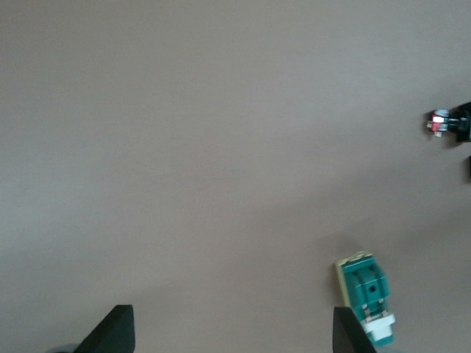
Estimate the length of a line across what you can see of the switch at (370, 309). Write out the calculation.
Real size ≈ 11.9 cm
Endpoints: (356, 254), (379, 345)
Size in the image = sqrt((379 - 356)^2 + (345 - 254)^2) = 94 px
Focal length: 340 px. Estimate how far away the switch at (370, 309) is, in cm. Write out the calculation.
Distance = focal length * real size / size in the image = 340 * 11.9 / 94 = 43.0 cm
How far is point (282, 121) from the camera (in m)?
0.42
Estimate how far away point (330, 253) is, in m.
0.45
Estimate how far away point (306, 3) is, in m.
0.42
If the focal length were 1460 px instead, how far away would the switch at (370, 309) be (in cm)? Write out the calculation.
Distance = focal length * real size / size in the image = 1460 * 11.9 / 94 = 184.8 cm
